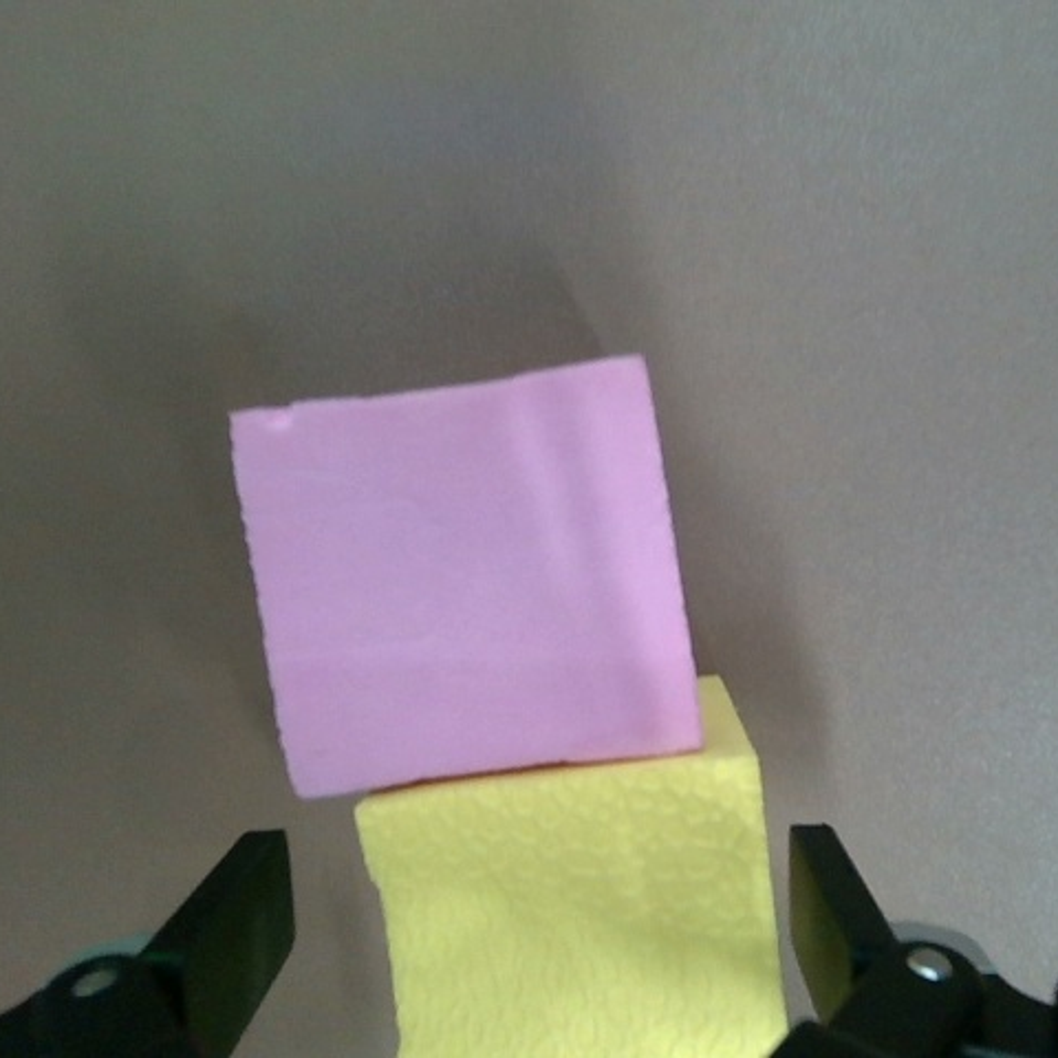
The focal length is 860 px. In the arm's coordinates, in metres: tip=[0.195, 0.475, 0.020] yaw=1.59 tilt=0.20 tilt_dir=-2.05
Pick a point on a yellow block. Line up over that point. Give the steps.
Yellow block: pixel (576, 913)
Where the gripper would land: (541, 842)
Gap right in the picture ≈ 0.014 m
Gap up in the picture ≈ 0.005 m (measured parallel to the ground, though from here the point appears below the landing spot)
Picture right, in the arm's axes = (cos(yaw), sin(yaw)) = (cos(1.59), sin(1.59)) = (-0.019, 1.000)
Picture up, in the arm's axes = (-sin(yaw), cos(yaw)) = (-1.000, -0.019)
Move = gap right · picture right + gap up · picture up = 0.014 · (-0.019, 1.000) + 0.005 · (-1.000, -0.019) = (-0.005, 0.014) m
Goal = tip + move = (0.195, 0.475) + (-0.005, 0.014) = (0.190, 0.489) m
Distance to move = √((-0.005)² + 0.014²) = 0.015 m
Lined up before moving (within 0.02 m)? 0.015 < 0.02, so yes
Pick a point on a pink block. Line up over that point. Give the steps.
Pink block: pixel (463, 545)
Where the gripper would land: (541, 842)
Gap right in the picture ≈ -0.002 m
Gap up in the picture ≈ 0.059 m
Picture right, in the arm's axes = (cos(yaw), sin(yaw)) = (cos(1.59), sin(1.59)) = (-0.019, 1.000)
Picture up, in the arm's axes = (-sin(yaw), cos(yaw)) = (-1.000, -0.019)
Move = gap right · picture right + gap up · picture up = -0.002 · (-0.019, 1.000) + 0.059 · (-1.000, -0.019) = (-0.059, -0.003) m
Goal = tip + move = (0.195, 0.475) + (-0.059, -0.003) = (0.136, 0.472) m
Distance to move = √((-0.059)² + (-0.003)²) = 0.059 m
Lined up before moving (within 0.02 m)? 0.059 ≥ 0.02, so no
